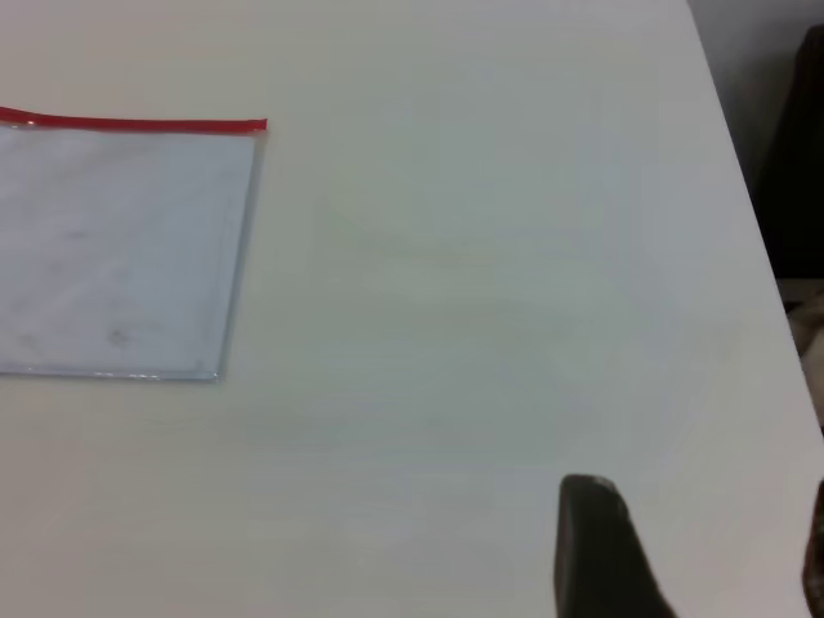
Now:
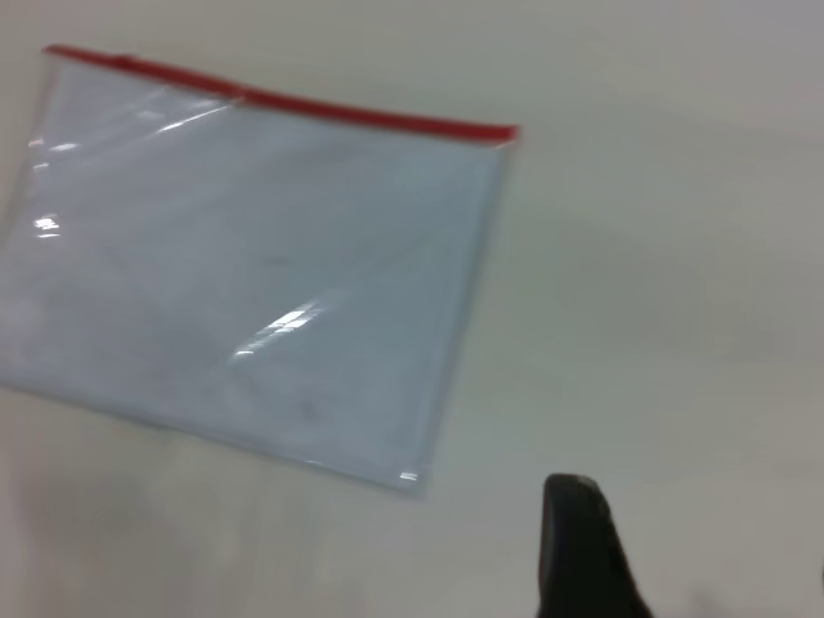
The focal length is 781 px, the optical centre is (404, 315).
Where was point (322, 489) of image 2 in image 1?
[138, 394]
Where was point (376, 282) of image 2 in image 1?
[167, 238]
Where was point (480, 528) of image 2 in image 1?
[274, 397]
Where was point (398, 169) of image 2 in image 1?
[175, 157]
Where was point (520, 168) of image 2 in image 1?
[273, 151]
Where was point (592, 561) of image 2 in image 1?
on the gripper
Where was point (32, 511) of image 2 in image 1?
out of view
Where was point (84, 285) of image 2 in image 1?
out of view
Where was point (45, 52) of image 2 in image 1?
out of view
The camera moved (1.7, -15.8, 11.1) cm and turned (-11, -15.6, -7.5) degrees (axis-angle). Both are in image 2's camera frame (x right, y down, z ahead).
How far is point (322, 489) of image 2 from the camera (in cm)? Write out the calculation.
In image 1: (138, 394)
Lens distortion: small
Corrected for the turn = (138, 394) rotated by (11, 15.6, 7.5) degrees = (362, 223)
Shift in y = 223 - 489 = -266 px
Pixels from centre = 223 - 315 = -92 px
Depth = (focal length * move down - pixels from centre * move ahead) / shift = (781 * (-15.8) - (-92) * 11.1) / (-266) = (-12339.8 - (-1021.2)) / (-266) = -11318.6 / (-266) = 42.6 cm
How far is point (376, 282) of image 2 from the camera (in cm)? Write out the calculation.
In image 1: (167, 238)
Lens distortion: small
Corrected for the turn = (167, 238) rotated by (11, 15.6, 7.5) degrees = (403, 71)
Shift in y = 71 - 282 = -211 px
Pixels from centre = 71 - 315 = -244 px
Depth = (focal length * move down - pixels from centre * move ahead) / shift = (781 * (-15.8) - (-244) * 11.1) / (-211) = (-12339.8 - (-2708.4)) / (-211) = -9631.4 / (-211) = 45.6 cm
